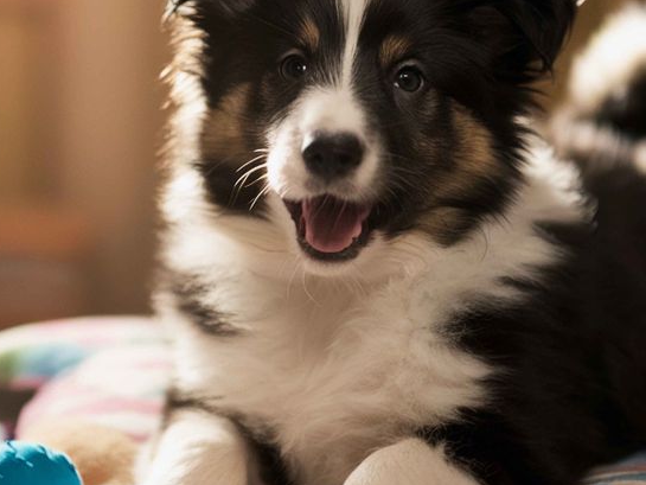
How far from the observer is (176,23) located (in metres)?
2.33

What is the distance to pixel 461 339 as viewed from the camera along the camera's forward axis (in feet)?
6.58

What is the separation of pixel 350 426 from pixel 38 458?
404 mm

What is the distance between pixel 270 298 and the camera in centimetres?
214

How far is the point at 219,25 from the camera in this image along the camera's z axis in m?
2.18

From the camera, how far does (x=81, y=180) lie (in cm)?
461

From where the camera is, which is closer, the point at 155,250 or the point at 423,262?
the point at 423,262

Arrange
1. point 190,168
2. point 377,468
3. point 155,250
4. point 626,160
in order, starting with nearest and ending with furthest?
point 377,468 → point 190,168 → point 626,160 → point 155,250

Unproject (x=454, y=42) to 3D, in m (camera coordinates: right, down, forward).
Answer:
(0.18, -0.27, 2.08)

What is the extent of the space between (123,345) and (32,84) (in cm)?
186

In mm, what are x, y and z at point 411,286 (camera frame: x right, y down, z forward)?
(120, 59, 2069)

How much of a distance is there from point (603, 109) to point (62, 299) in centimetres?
197

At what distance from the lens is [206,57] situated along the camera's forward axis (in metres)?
2.22

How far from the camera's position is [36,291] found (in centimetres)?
443

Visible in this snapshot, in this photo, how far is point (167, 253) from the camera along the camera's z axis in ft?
7.58

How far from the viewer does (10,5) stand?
4.55 metres

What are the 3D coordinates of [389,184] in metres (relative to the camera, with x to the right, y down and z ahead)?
(0.09, -0.08, 1.99)

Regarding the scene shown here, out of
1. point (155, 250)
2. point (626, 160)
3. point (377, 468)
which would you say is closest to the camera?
point (377, 468)

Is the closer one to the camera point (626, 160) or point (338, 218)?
point (338, 218)

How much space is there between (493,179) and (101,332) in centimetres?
118

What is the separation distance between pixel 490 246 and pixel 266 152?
13.2 inches

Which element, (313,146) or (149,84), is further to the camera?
(149,84)

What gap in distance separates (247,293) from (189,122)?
29 cm
